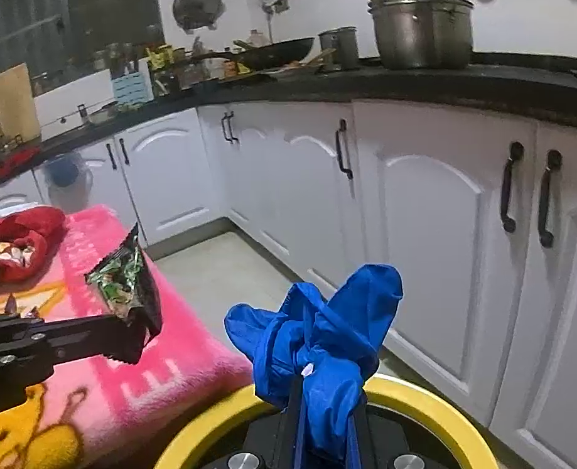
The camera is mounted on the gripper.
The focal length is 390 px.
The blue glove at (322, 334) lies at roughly 12.3 centimeters from the camera.
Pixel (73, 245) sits 67.2 centimeters from the camera.
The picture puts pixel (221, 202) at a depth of 192.5 centimeters.
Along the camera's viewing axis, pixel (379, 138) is 67.0 centimeters out.
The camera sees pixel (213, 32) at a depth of 212.6 centimeters.
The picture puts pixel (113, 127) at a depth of 159.8 centimeters.
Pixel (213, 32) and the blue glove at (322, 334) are 243.2 centimeters apart.
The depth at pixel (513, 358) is 51.7 centimeters.
